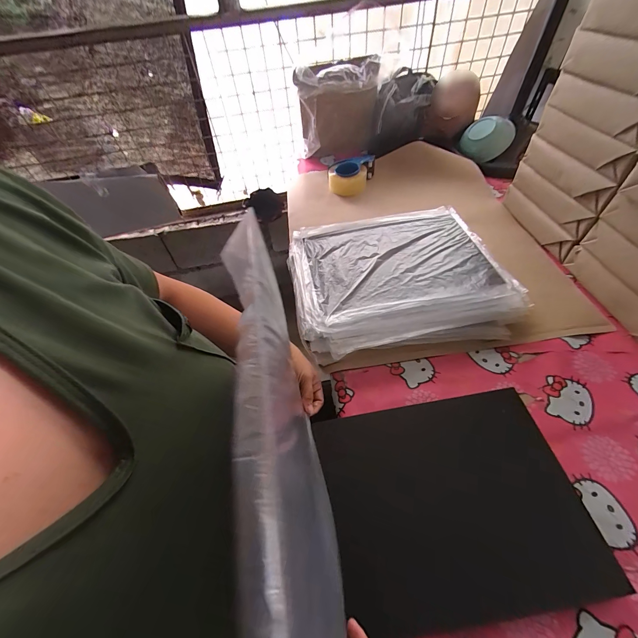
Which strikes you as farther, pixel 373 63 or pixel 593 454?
pixel 373 63

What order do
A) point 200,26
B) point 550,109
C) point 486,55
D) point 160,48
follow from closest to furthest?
point 550,109 → point 200,26 → point 160,48 → point 486,55

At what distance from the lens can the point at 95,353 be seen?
187 millimetres

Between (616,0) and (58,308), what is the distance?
0.904 metres

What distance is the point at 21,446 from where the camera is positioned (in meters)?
0.145

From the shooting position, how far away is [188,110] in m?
1.008

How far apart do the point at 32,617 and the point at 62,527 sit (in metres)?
0.030

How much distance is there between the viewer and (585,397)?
0.484 m

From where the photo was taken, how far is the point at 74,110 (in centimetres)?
93.1

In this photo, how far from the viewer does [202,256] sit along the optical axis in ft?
4.380

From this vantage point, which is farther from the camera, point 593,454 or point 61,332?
point 593,454

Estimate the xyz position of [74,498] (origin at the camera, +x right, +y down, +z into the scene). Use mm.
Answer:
(-128, 94, 151)

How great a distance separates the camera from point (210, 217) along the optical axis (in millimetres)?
1232

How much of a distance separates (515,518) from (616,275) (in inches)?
20.12

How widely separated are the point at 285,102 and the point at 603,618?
132.7cm

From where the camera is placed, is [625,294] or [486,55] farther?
[486,55]

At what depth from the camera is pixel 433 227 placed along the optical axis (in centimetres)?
69.3

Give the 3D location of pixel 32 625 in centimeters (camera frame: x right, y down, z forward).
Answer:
(-11.3, 12.0, 11.4)

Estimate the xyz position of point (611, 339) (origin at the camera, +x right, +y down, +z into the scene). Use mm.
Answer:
(556, 39, 548)

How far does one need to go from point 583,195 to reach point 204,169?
1.165m

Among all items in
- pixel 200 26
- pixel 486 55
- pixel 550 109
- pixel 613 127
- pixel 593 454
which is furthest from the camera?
pixel 486 55

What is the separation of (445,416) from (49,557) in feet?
1.542

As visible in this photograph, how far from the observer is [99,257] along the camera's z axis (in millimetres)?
242
